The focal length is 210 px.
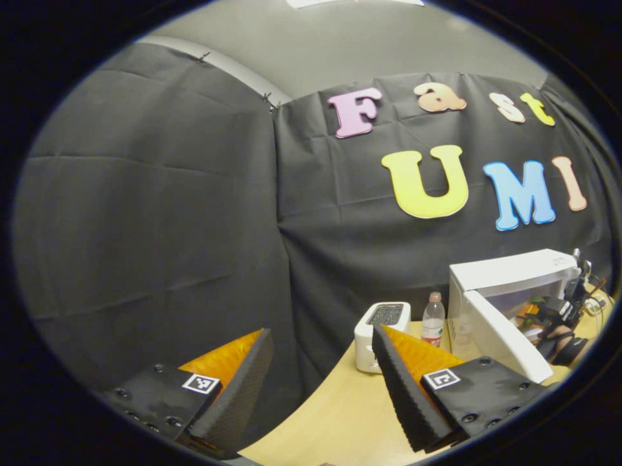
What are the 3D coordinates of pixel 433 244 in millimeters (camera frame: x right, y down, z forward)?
(461, 50, 682)

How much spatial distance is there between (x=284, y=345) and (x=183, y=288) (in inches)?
19.83

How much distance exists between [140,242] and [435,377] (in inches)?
25.27

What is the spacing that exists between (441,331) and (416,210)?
49.7 centimetres

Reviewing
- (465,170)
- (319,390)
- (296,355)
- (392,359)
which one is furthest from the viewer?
(296,355)

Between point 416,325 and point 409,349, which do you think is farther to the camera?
point 416,325

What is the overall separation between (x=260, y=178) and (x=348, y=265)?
56.8cm

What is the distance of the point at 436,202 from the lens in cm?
67.8

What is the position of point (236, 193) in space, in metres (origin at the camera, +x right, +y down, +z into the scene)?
(-0.288, -0.175, 0.754)

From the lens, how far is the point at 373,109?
85.8 centimetres

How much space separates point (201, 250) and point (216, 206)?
7.43 inches

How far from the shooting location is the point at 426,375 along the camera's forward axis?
0.063 meters

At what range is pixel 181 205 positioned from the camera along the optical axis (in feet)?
1.820

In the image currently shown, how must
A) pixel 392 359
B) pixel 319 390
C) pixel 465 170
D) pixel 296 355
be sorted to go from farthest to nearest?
pixel 296 355
pixel 465 170
pixel 319 390
pixel 392 359

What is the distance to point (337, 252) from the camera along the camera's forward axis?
0.827 m

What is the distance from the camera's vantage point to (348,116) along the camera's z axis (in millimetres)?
914

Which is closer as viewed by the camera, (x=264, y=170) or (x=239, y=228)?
(x=239, y=228)

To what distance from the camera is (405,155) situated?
75.2 cm

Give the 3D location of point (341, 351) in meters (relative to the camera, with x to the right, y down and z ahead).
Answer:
(0.140, 0.653, 0.844)

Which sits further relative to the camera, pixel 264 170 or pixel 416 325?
pixel 264 170

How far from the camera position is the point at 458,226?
25.30 inches

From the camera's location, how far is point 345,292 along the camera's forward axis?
82.0 centimetres

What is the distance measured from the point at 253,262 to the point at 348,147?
715mm
